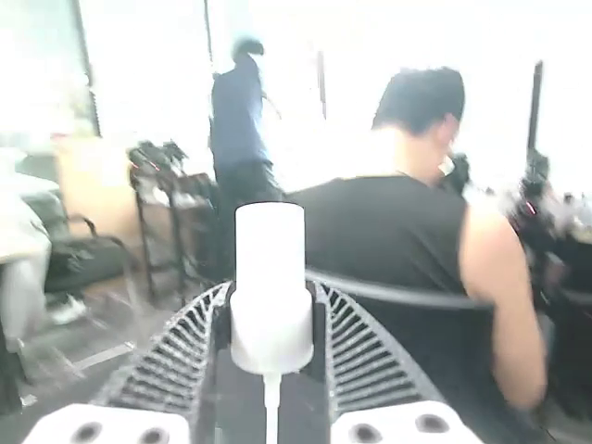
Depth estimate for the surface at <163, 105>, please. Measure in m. 3.053 m
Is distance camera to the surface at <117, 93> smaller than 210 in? yes
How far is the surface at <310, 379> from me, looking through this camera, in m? 0.645 m
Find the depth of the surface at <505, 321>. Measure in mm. 663 mm
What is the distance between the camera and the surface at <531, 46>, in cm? 197.1 cm
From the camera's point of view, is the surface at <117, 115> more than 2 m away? yes
